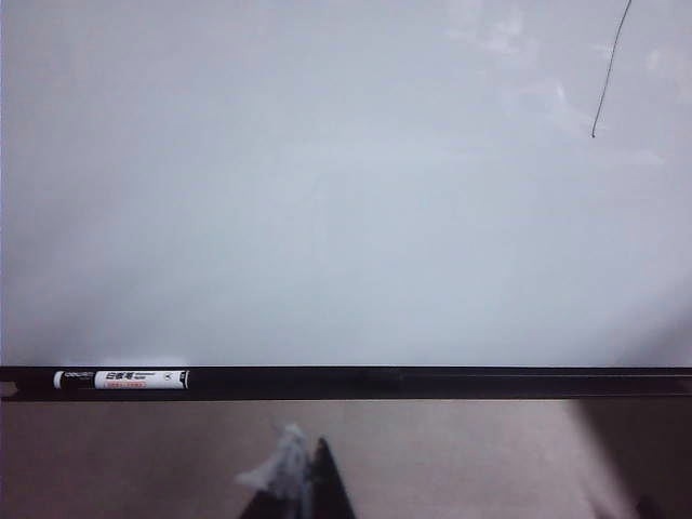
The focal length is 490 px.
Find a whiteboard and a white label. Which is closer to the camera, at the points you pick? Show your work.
Whiteboard: at (263, 183), depth ≈ 37.3 cm
White label: at (174, 378), depth ≈ 42.3 cm
Compare the depths: 37.3 < 42.3
Closer: whiteboard
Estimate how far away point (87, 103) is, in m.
0.342
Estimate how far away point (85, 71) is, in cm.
33.4
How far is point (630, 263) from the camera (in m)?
0.416
